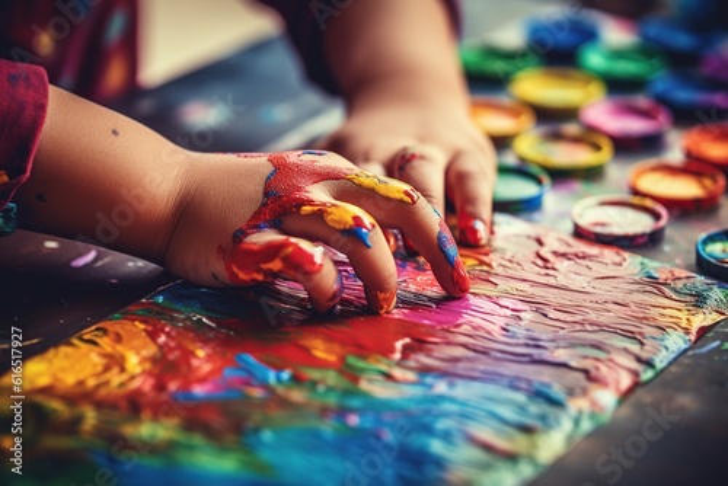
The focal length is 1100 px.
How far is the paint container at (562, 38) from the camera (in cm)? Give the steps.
Edge pixels: (527, 34), (597, 34)
Physical span ~ 3.9 cm
Span in pixels = 597 - 527 = 70 px
Depth = focal length * physical span / span in pixels = 1100 * 3.9 / 70 = 61.3 cm
